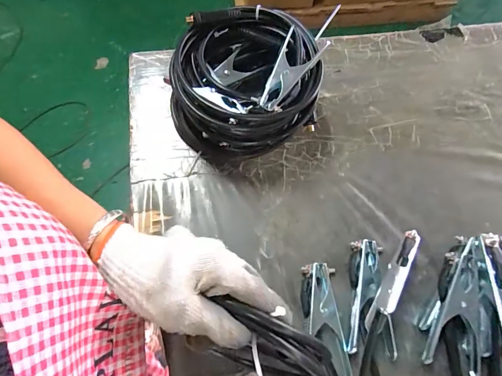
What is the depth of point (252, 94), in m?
0.452
